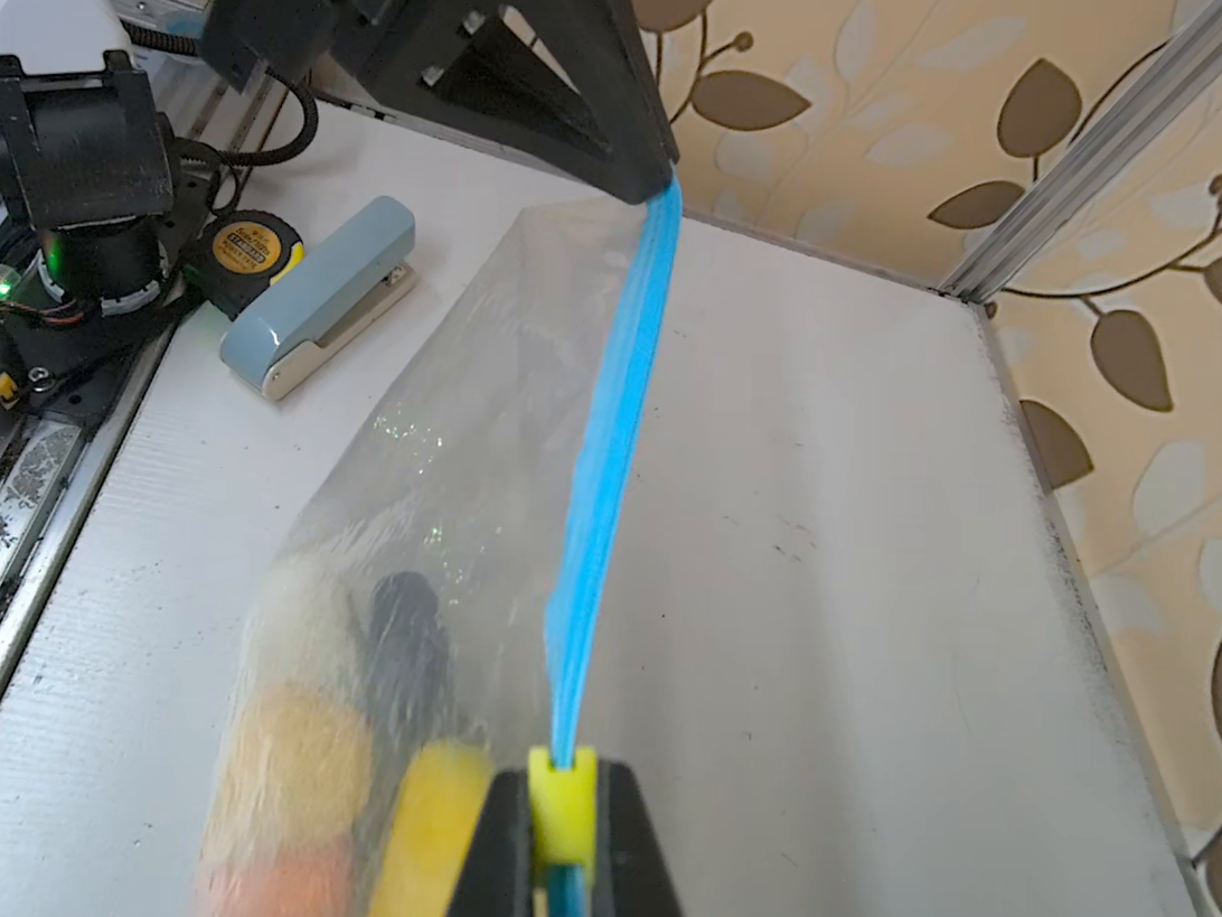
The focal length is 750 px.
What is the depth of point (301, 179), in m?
0.593
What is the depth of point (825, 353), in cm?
67.5
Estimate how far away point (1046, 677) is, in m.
0.549
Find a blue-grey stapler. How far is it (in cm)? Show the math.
Position in the image: (347, 282)
Endpoints: (236, 373), (414, 223)
Size in the image = √((414 - 236)² + (373 - 223)²) = 233 px
Actual size ≈ 14.8 cm
Distance from the camera = focal length · actual size / size in the image = 750 · 14.8 / 233 = 47.6 cm
